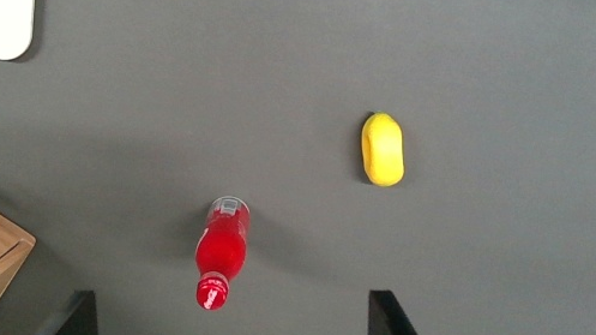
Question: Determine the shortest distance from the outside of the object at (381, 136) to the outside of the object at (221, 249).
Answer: ~15 centimetres

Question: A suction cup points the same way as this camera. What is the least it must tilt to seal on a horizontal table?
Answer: ~17 deg

